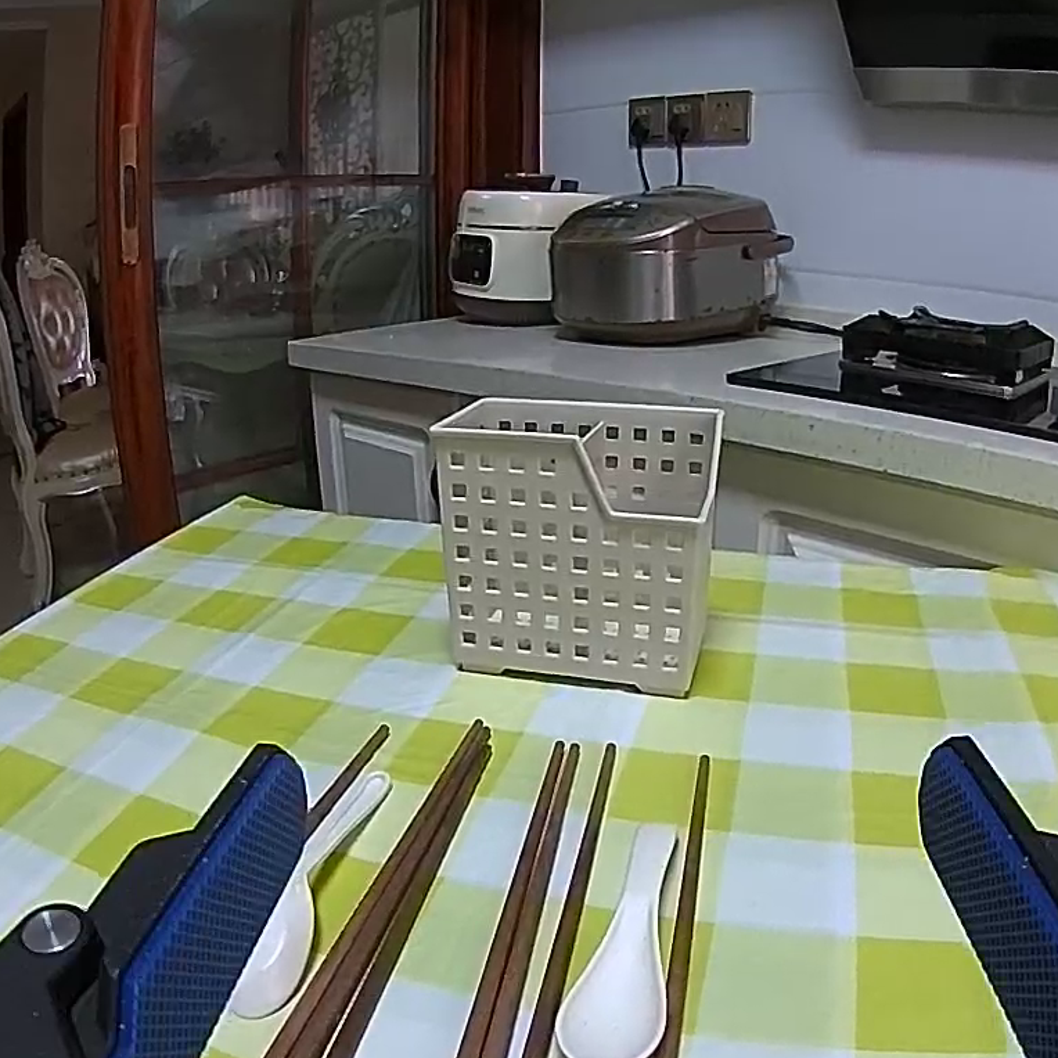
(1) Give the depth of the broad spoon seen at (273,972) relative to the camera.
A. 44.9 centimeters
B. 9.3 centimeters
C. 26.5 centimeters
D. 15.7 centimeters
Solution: C
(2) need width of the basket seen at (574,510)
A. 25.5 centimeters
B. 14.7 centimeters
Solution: B
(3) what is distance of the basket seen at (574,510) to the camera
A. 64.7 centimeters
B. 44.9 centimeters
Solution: B
